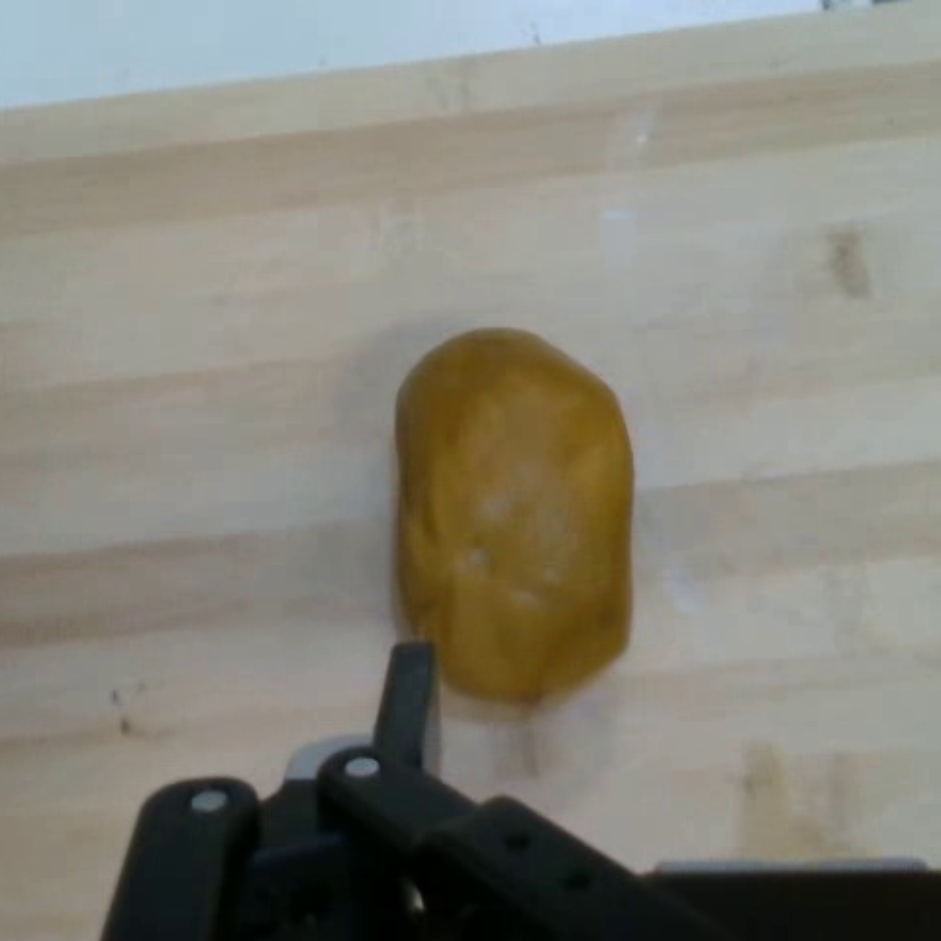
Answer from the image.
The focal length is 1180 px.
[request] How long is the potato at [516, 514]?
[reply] 9.2 centimeters
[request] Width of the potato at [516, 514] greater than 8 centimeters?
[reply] no
